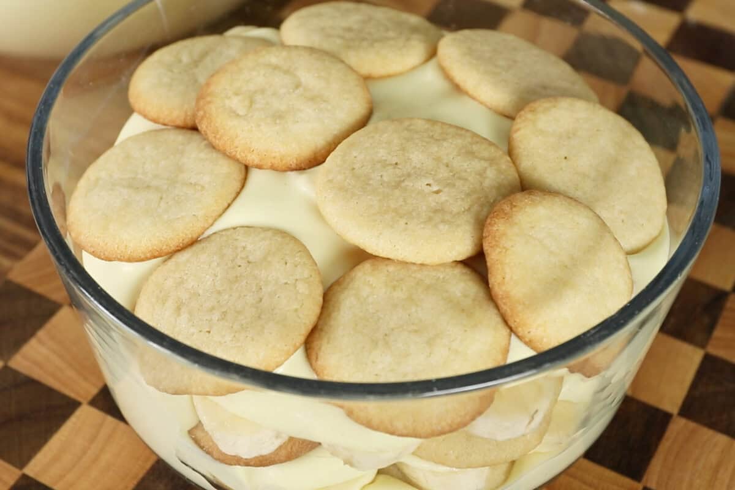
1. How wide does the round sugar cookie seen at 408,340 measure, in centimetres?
5.5 cm
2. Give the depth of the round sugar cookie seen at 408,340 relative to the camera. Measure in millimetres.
378 mm
